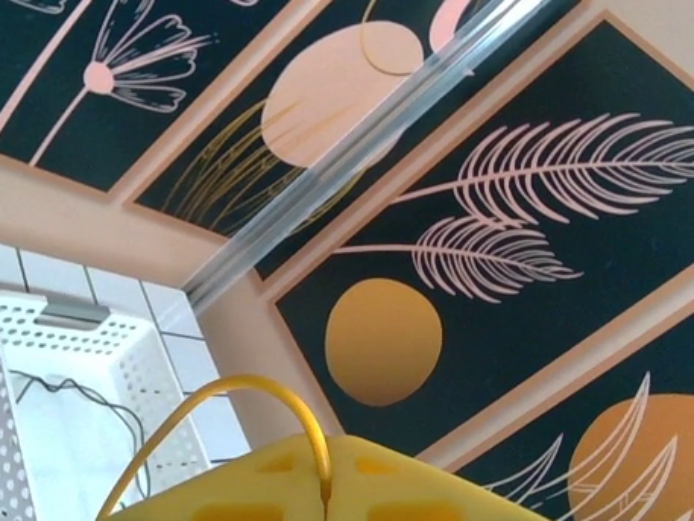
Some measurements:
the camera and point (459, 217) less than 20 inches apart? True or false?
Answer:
False
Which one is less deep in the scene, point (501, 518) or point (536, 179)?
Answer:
Point (501, 518)
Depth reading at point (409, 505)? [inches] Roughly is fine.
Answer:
3 inches
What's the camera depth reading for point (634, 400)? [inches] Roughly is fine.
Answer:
27 inches
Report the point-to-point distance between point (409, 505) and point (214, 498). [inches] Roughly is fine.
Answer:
1 inch
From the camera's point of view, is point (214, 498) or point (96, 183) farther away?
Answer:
Point (96, 183)
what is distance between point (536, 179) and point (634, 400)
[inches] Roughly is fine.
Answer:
11 inches
